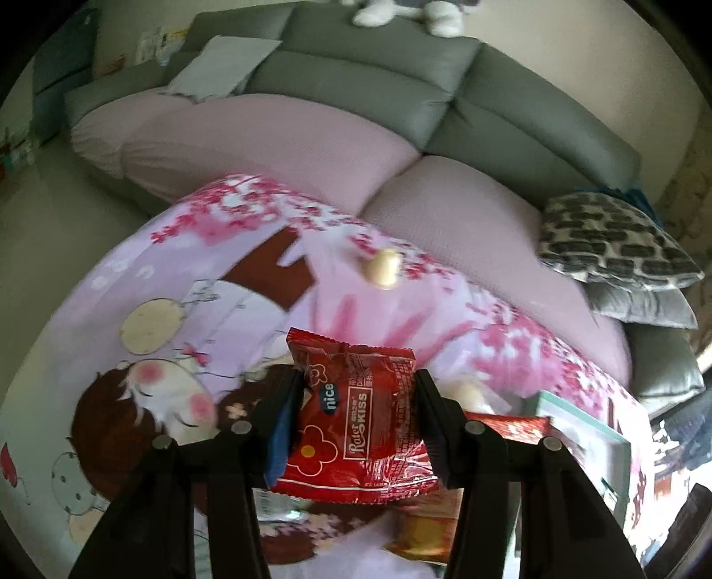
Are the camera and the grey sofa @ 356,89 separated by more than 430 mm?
Yes.
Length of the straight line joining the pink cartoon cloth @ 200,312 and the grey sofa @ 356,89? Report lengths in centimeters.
My estimate is 87.6 cm.
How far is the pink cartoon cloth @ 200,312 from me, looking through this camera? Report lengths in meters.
I'd estimate 0.218 m.
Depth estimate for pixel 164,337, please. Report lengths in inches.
Looks like 7.7 in.
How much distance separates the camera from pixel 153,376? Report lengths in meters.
Its depth is about 0.175 m.
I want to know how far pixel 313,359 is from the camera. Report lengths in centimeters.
Pixel 313,359 sits about 10.8 cm away.
